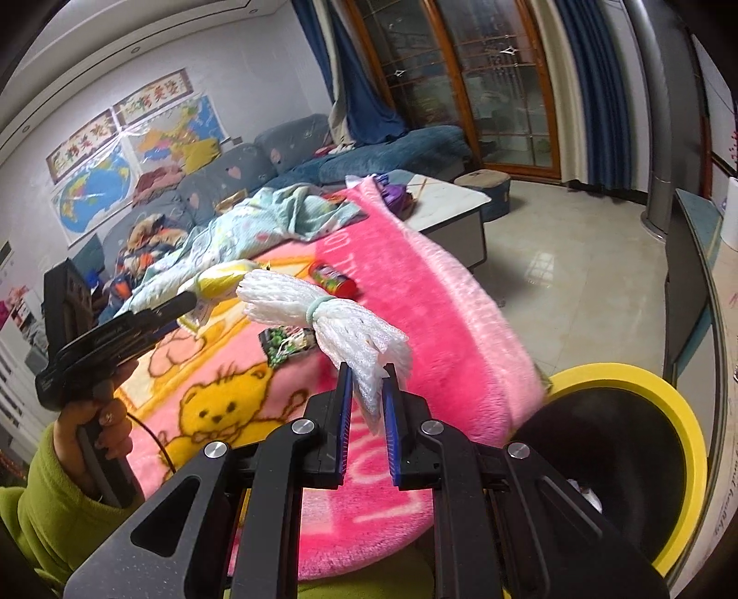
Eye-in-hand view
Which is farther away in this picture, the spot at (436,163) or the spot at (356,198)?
The spot at (436,163).
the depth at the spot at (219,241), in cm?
61.6 centimetres.
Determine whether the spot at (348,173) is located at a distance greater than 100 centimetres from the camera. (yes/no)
Yes.
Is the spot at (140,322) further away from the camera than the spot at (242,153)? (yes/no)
No.
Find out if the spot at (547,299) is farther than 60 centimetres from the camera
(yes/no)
Yes.
